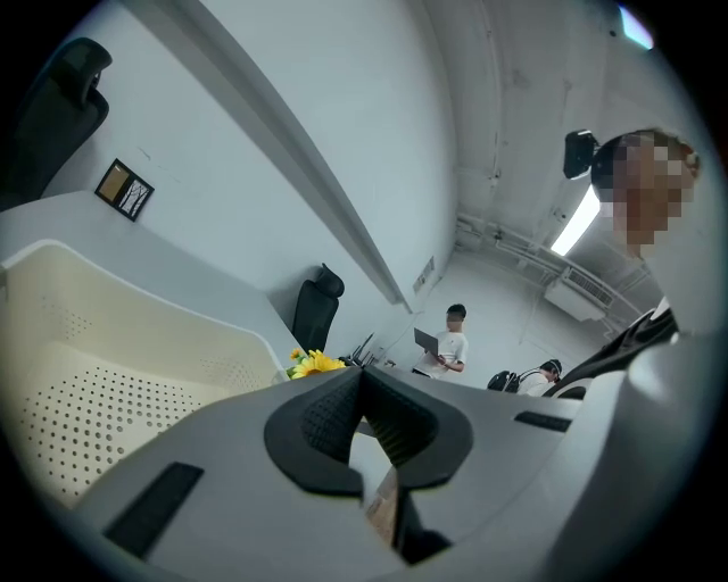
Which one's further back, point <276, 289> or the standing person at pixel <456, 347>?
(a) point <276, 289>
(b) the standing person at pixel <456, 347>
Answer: (b)
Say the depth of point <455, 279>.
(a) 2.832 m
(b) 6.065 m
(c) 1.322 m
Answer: (a)
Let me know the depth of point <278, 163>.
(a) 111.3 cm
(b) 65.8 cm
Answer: (b)
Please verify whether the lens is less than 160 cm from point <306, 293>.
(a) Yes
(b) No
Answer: (a)
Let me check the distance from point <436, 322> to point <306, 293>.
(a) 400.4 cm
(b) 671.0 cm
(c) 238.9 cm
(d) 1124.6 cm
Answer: (c)
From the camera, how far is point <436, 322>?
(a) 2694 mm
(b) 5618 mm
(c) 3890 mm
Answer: (a)
